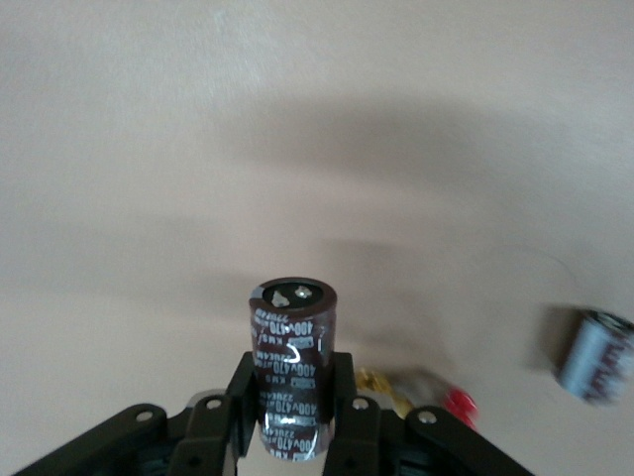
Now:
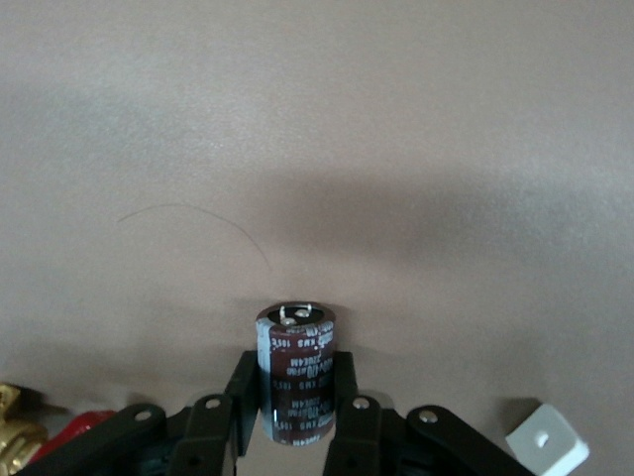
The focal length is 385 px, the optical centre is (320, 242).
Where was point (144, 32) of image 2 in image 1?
[517, 129]
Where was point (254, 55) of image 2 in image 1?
[595, 143]
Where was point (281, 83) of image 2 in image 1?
[611, 162]
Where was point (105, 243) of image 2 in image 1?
[460, 274]
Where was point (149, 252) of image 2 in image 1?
[490, 279]
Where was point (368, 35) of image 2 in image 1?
out of view
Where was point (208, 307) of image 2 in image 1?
[525, 314]
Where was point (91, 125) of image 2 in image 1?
[466, 194]
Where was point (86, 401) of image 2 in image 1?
[424, 378]
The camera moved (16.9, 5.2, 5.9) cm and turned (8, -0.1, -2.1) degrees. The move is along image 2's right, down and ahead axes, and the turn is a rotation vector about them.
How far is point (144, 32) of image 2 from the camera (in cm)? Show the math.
In image 1: (517, 129)
Lens distortion: small
Without the rotation = (517, 129) rotated by (-8, 0.1, 2.1) degrees = (515, 192)
Disparity in x = 515 - 144 = 371 px
Pixels from centre = 515 - 320 = 195 px
Depth = (focal length * move right - pixels from centre * move ahead) / disparity = (385 * 16.9 - 195 * 5.9) / 371 = (6506.5 - 1150.5) / 371 = 5356 / 371 = 14.4 cm
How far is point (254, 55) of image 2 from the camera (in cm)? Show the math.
In image 1: (595, 143)
Lens distortion: small
Without the rotation = (595, 143) rotated by (-8, 0.1, 2.1) degrees = (592, 208)
Disparity in x = 592 - 254 = 338 px
Pixels from centre = 592 - 320 = 272 px
Depth = (focal length * move right - pixels from centre * move ahead) / disparity = (385 * 16.9 - 272 * 5.9) / 338 = (6506.5 - 1604.8) / 338 = 4901.7 / 338 = 14.5 cm
